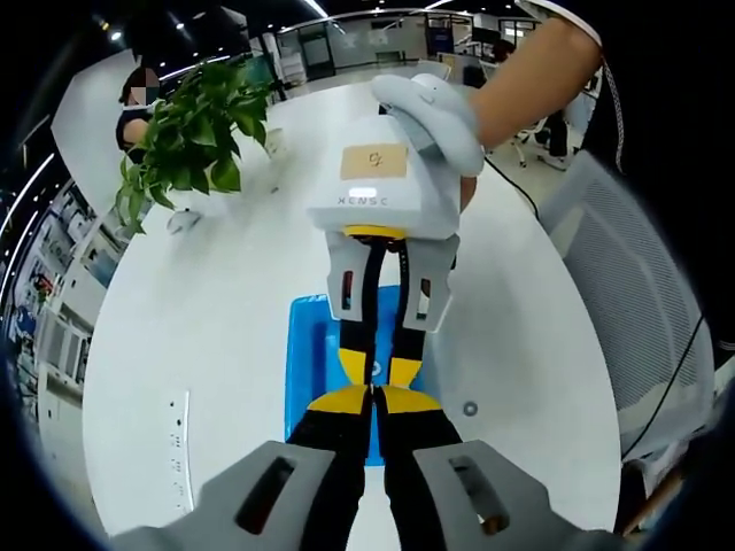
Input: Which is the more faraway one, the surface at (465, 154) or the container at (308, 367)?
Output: the container at (308, 367)
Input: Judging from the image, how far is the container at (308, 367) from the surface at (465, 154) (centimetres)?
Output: 24.1 centimetres
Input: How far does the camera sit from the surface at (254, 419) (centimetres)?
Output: 22.4 centimetres
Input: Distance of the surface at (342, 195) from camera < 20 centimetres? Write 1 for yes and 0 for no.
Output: 1
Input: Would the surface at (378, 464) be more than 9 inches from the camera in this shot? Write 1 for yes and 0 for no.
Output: 0
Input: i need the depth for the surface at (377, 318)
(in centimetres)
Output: 17.5 centimetres
